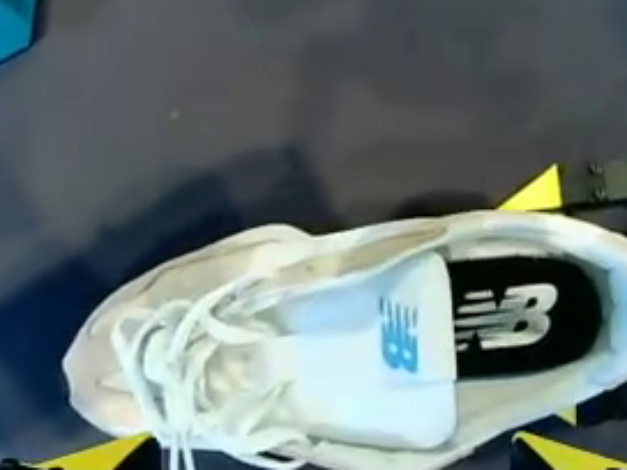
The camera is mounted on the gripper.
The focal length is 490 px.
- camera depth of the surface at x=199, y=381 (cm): 18.1
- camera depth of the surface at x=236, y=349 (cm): 17.8
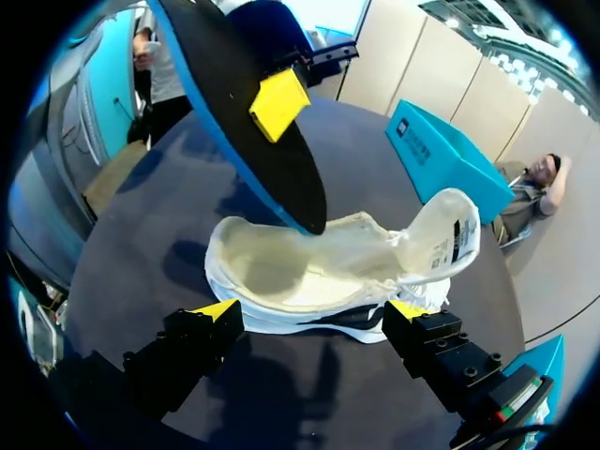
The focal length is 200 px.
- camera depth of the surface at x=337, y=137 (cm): 47.7
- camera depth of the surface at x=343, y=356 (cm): 18.8
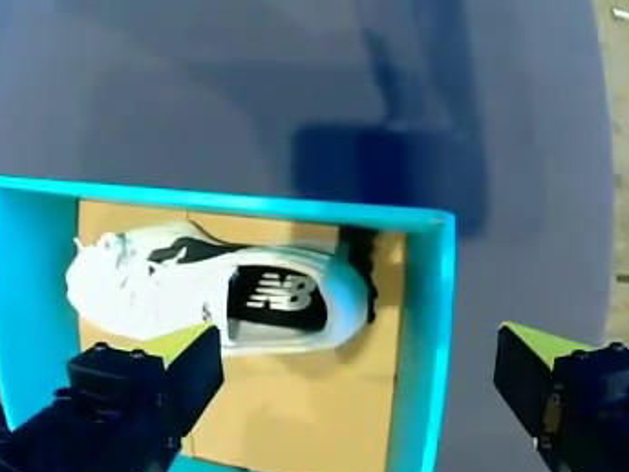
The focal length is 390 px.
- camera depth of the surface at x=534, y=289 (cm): 34.5
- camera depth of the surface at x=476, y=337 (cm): 35.2
